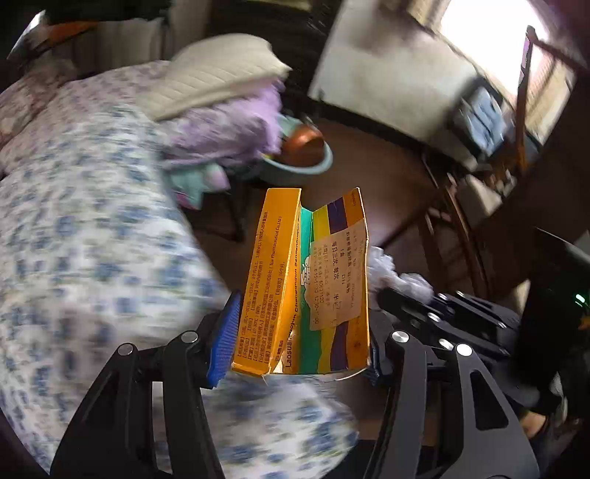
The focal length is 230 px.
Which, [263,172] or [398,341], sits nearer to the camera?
[398,341]

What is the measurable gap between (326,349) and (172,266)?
117 millimetres

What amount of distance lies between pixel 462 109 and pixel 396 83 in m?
0.49

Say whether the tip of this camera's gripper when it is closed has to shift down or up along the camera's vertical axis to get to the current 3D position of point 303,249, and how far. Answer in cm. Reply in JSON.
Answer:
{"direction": "up", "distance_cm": 2.7}

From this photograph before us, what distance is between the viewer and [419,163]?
149.5cm

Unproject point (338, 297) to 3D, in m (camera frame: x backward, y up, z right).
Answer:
(-0.096, -0.027, 0.019)

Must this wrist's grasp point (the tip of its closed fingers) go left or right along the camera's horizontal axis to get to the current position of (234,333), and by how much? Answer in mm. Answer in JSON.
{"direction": "left", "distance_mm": 26}

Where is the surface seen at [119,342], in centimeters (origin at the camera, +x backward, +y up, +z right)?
(-10.3, -7.0, -11.5)

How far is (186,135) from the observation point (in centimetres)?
37.6

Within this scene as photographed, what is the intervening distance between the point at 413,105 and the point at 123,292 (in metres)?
1.72

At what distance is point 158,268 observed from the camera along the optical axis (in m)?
0.14

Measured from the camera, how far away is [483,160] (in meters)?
0.82

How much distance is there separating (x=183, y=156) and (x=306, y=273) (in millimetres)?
414

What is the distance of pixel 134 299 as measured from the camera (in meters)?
0.12

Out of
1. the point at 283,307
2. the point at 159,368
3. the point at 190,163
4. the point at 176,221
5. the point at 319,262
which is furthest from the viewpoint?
the point at 190,163

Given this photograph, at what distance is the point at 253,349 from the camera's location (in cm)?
8.4

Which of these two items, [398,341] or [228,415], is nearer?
[398,341]

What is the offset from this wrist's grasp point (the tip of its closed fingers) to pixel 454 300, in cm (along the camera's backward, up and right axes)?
(-1.6, -1.8, 13.0)

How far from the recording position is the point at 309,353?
3.61 inches

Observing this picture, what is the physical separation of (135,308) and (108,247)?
0.184 feet

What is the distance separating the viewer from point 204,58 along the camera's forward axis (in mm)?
410

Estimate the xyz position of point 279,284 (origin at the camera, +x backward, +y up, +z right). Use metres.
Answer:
(-0.095, -0.021, -0.007)

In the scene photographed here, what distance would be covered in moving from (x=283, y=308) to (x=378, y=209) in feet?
3.41

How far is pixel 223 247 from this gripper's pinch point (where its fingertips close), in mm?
628

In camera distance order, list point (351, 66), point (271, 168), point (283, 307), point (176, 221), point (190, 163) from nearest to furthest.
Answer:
1. point (283, 307)
2. point (176, 221)
3. point (190, 163)
4. point (271, 168)
5. point (351, 66)

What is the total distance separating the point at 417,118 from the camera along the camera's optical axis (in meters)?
1.30

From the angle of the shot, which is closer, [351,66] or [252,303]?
[252,303]
